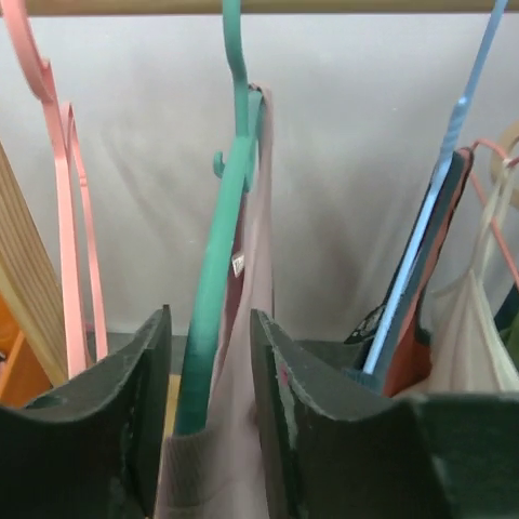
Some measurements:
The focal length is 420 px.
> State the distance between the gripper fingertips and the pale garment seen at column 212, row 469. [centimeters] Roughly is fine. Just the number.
5
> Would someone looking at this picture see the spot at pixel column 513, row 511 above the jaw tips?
no
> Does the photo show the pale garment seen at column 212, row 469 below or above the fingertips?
below
